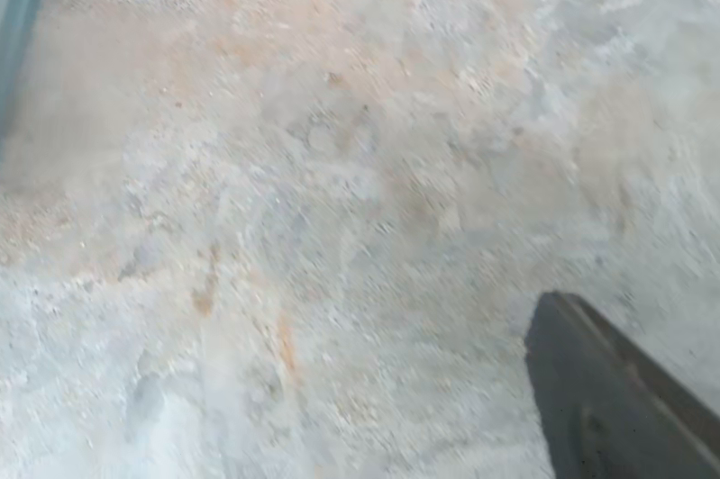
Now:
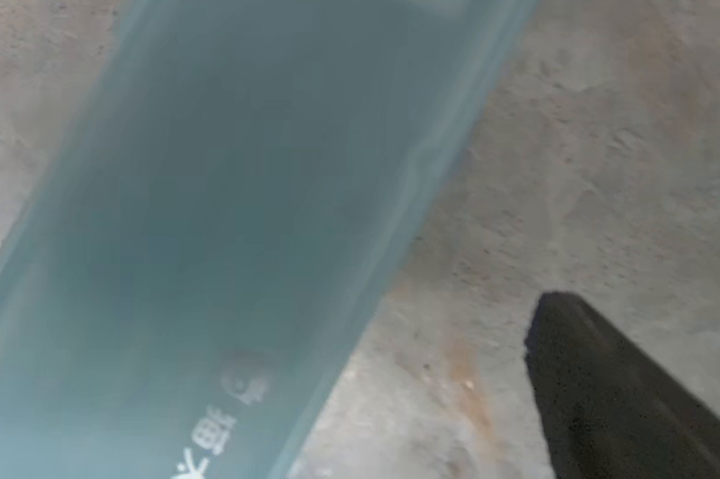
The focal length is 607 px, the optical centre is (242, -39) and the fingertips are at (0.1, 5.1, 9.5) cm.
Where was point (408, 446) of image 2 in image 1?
[250, 370]
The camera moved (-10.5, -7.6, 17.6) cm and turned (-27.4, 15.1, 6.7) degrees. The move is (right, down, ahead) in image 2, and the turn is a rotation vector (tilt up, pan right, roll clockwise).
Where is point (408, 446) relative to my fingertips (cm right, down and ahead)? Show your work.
Match in image 1: (250, 370)
Lens distortion: small
Without the rotation = (250, 370) rotated by (27.4, -15.1, -6.7) degrees = (122, 40)
Parallax in y = 40 − 446 = -406 px
Pixels from centre = 40 − (-39) = 79 px
Depth = (focal length × move down − pixels from centre × move ahead) ÷ parallax = (607 × (-7.6) − 79 × 17.6) ÷ (-406) = (-4613.2 − 1390.4) ÷ (-406) = -6003.6 ÷ (-406) = 14.8 cm
Right of the camera ≈ 4.1 cm
Down from the camera ≈ 11.1 cm
From the fingertips = (right, down, depth) − fingertips = (4.1, 11.1, 14.8) − (0.1, 5.1, 9.5) = (4.0, 6.0, 5.3) cm
Between the fingers? no
